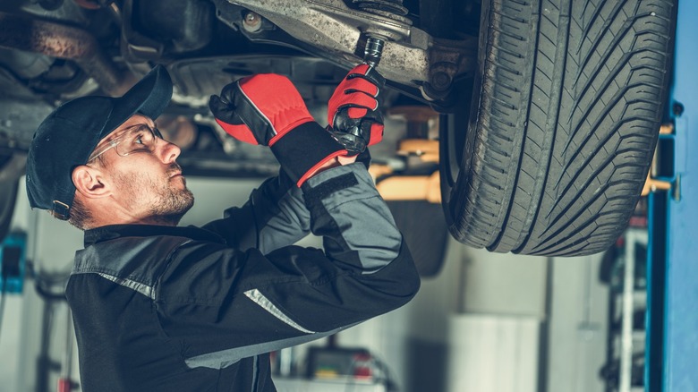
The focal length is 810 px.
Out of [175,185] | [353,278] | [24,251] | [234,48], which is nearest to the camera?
[353,278]

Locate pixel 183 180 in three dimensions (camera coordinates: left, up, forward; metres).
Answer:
(0.34, 0.03, 1.68)

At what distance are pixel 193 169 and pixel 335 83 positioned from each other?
50.7 inches

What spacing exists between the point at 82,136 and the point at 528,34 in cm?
88

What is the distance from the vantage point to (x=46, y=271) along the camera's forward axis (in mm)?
4848

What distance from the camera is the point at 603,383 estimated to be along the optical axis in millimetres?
4941

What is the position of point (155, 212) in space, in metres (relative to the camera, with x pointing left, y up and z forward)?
(0.40, -0.03, 1.65)

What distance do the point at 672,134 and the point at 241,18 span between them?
3.22ft

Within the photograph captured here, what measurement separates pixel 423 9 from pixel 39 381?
161 inches

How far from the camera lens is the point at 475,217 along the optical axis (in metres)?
1.60

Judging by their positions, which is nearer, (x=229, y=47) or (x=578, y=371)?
(x=229, y=47)

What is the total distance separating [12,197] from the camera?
9.84ft

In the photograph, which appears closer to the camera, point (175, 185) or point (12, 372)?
point (175, 185)

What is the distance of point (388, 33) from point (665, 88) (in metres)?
0.53

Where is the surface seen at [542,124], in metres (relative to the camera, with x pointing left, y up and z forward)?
(-0.35, 0.13, 1.47)

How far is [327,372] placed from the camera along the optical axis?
4.75m

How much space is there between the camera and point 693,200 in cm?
181

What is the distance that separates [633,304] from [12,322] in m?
3.49

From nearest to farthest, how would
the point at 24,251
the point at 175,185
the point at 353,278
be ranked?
the point at 353,278, the point at 175,185, the point at 24,251

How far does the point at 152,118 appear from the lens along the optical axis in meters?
1.74

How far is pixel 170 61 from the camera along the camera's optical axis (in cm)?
196

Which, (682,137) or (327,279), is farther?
(682,137)

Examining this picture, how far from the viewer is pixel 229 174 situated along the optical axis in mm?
3289
